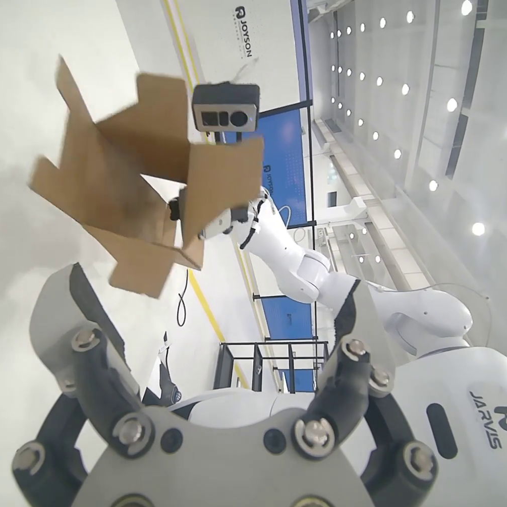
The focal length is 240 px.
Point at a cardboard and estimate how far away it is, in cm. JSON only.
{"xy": [98, 185], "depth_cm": 18.3}
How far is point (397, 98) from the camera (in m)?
4.376
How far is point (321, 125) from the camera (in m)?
6.367
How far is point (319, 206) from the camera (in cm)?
623.0
